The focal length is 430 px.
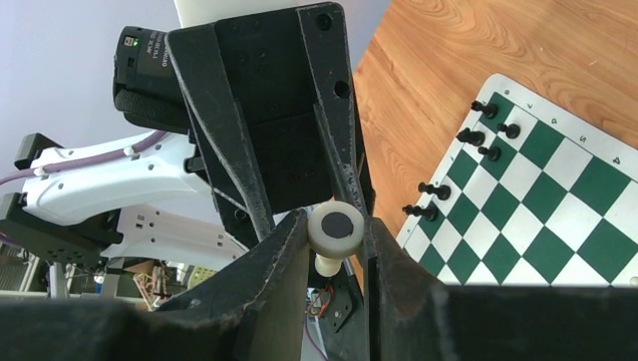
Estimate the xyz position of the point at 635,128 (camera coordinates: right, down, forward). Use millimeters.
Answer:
(252, -41, 319)

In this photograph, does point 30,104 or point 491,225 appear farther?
point 30,104

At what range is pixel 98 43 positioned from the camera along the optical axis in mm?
707

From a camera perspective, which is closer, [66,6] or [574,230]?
[574,230]

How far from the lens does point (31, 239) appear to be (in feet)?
1.422

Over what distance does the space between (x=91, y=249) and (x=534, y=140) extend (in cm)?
46.8

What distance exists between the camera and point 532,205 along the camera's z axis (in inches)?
15.42

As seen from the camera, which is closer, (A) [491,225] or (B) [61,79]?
(A) [491,225]

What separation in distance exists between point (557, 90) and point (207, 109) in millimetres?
347

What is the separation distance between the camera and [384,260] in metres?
0.098

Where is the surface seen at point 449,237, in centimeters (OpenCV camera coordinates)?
(15.0, 6.5, 48.2)

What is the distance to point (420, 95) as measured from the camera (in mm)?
589

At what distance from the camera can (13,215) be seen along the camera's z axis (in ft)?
1.319

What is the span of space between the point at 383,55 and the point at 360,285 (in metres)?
0.373

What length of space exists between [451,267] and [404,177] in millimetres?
156

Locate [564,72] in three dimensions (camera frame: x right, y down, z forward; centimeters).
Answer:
(23.4, -10.3, 38.8)

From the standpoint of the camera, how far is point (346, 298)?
64.1cm

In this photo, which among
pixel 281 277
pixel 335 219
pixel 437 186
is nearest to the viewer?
pixel 281 277

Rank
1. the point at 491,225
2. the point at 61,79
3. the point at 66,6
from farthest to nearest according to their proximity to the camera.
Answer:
the point at 61,79
the point at 66,6
the point at 491,225

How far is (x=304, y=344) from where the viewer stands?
0.738m

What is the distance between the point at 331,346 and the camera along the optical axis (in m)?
0.660

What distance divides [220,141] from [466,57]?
0.425 meters

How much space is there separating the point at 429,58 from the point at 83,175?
442mm
